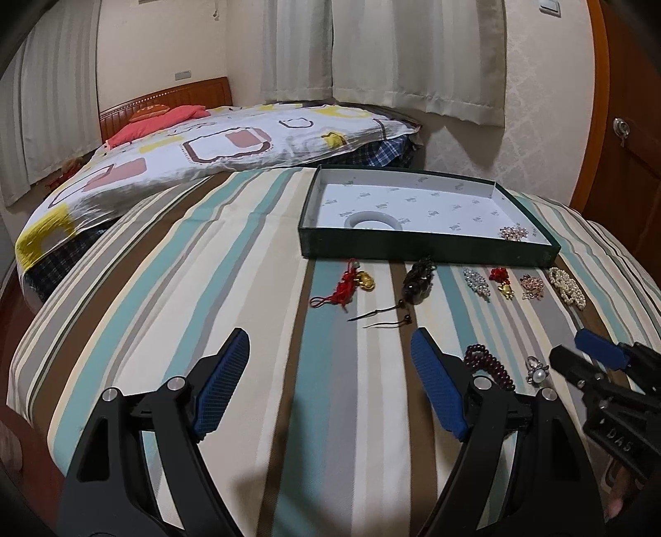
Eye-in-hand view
### Is pixel x=361, y=79 nearer the camera than pixel x=161, y=414, or is it the reverse?
Pixel x=161, y=414

### Pixel x=269, y=190 and pixel x=379, y=210: which one is nearer to the camera?
Pixel x=379, y=210

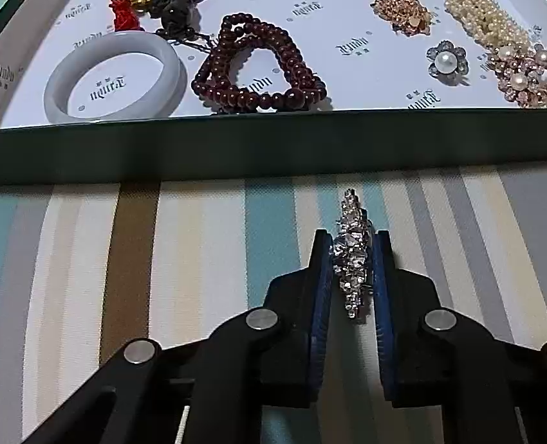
### Is pixel x=190, y=345 nearer the camera than pixel x=235, y=279, or is it the reverse?
Pixel x=190, y=345

### Pixel x=408, y=254 and pixel x=289, y=51: which one is nearer to the camera?
Pixel x=408, y=254

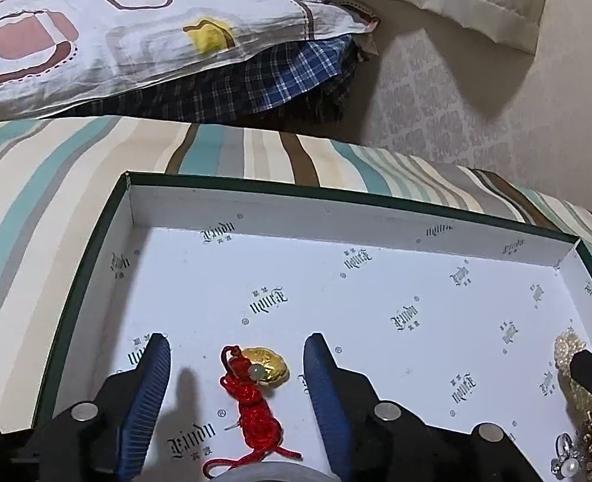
### Is pixel x=405, y=264 nearer the camera than pixel x=144, y=6, or is it the reverse?
Pixel x=405, y=264

### Pixel x=257, y=210 and pixel x=458, y=150: which one is nearer to the camera?
Pixel x=257, y=210

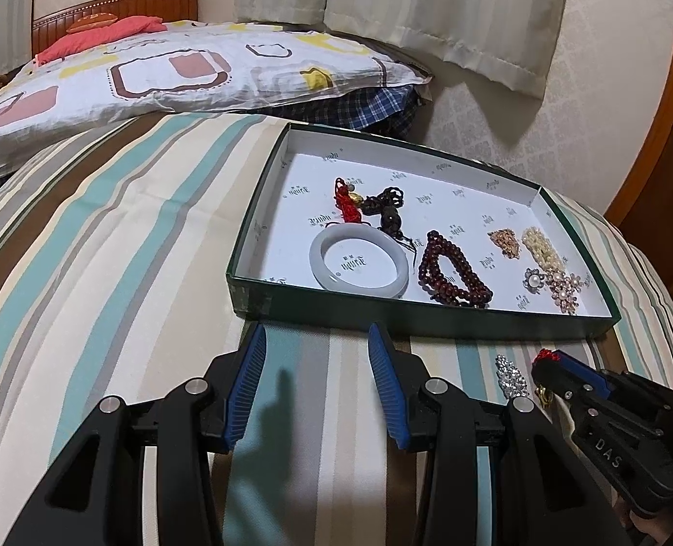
### Is pixel x=506, y=101 nearer the camera than pixel x=505, y=245, or is it the reverse?
Pixel x=505, y=245

### Pixel x=344, y=88 and pixel x=354, y=478: which one is nearer to the camera?
Pixel x=354, y=478

